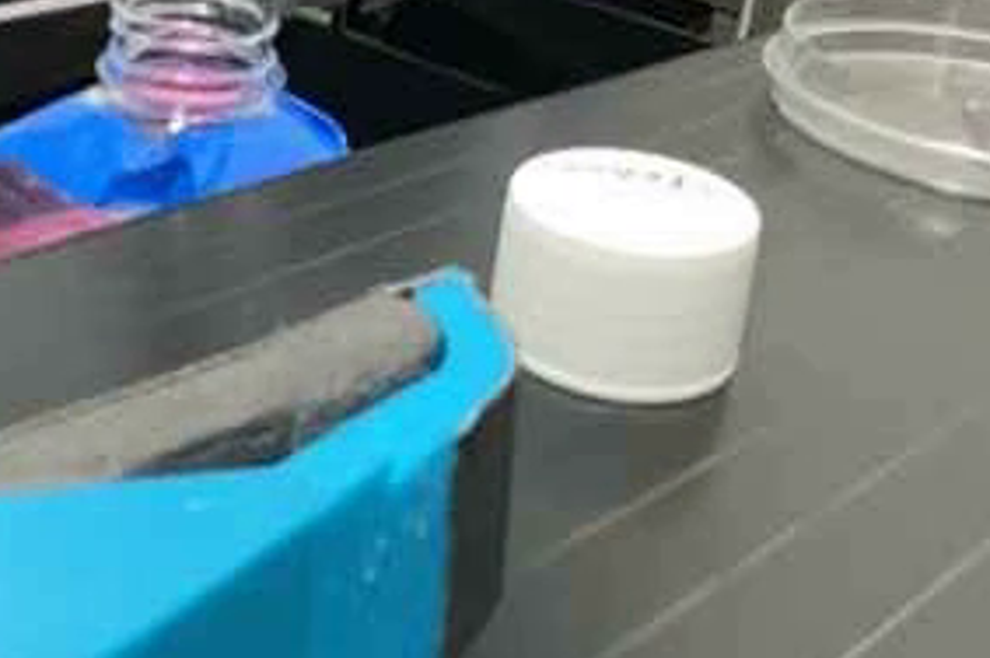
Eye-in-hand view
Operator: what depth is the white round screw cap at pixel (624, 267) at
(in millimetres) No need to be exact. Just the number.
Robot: 224
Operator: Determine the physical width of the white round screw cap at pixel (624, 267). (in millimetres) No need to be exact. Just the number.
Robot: 39
